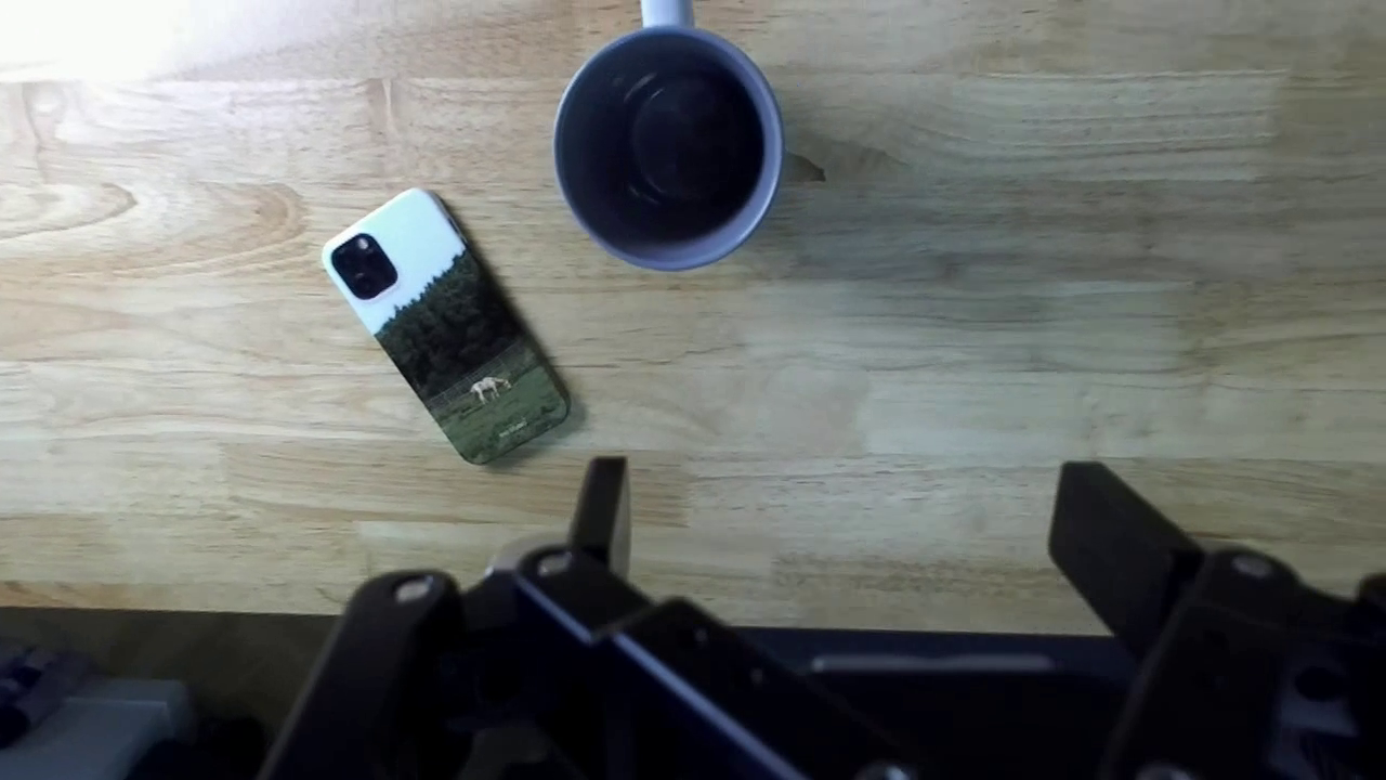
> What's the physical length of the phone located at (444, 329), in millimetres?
Around 150mm long.
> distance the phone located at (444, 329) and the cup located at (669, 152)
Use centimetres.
Looks like 15.7cm.
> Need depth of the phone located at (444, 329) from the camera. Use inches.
It's 17.3in away.
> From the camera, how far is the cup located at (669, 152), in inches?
It's about 15.7in away.
